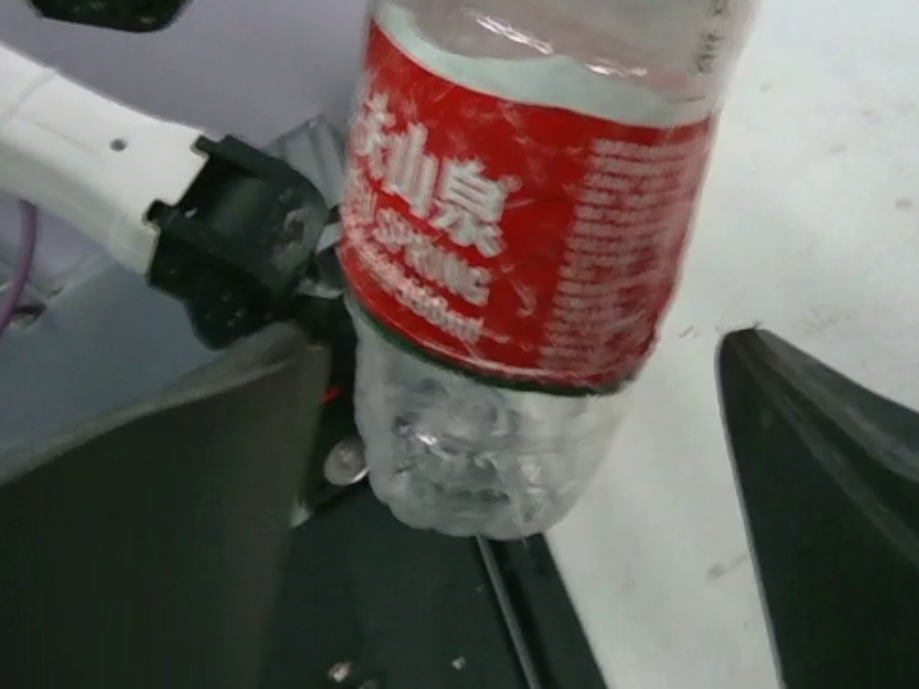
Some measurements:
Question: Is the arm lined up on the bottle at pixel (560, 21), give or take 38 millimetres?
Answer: No.

